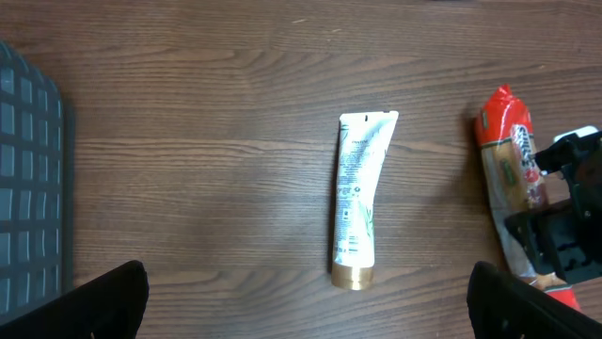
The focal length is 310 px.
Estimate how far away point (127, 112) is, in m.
0.382
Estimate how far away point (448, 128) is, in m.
0.417
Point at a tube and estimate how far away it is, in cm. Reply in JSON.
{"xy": [367, 127], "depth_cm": 37.3}
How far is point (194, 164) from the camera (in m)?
0.382
